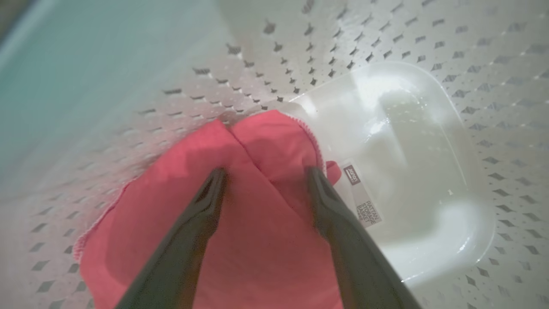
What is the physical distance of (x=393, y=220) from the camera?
17.6cm

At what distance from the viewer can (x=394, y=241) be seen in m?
0.178

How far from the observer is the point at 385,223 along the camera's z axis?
0.573 ft

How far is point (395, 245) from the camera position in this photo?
0.586 ft
